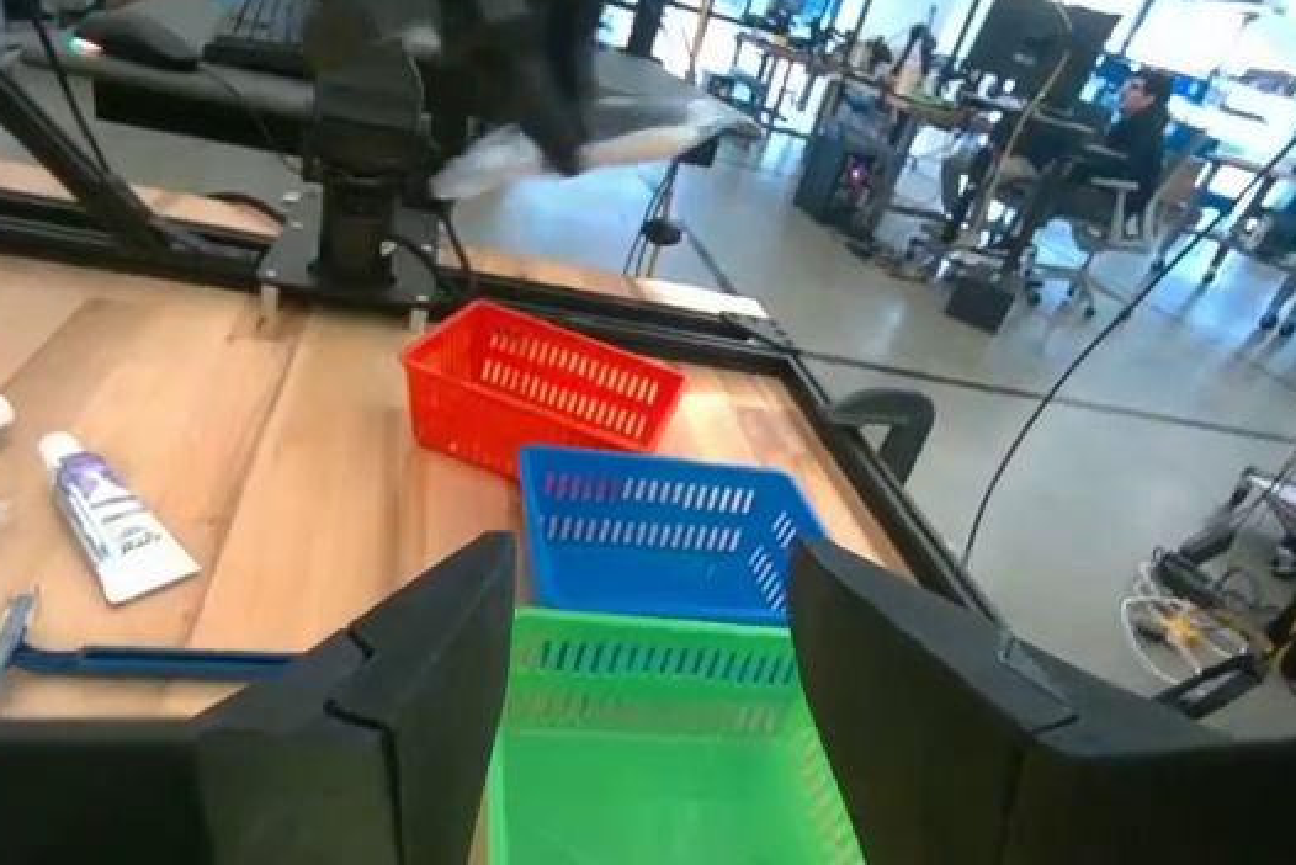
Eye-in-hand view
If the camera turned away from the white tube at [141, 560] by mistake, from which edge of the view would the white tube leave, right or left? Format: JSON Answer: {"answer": "left"}
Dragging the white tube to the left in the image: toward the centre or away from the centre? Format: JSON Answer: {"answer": "away from the centre"}
